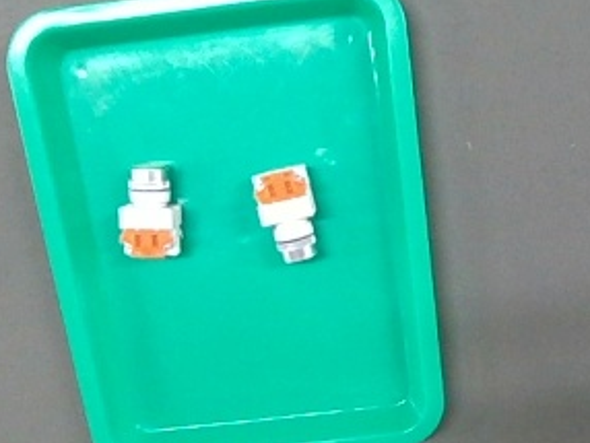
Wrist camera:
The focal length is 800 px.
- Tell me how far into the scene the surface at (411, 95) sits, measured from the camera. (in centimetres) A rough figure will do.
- 54 centimetres.
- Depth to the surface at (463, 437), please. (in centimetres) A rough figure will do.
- 60 centimetres.
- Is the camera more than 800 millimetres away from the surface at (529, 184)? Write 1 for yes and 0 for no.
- 0
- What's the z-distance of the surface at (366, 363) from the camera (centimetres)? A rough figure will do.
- 59 centimetres.
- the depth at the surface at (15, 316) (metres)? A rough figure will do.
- 0.62 metres.
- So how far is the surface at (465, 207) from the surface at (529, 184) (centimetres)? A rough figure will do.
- 5 centimetres.
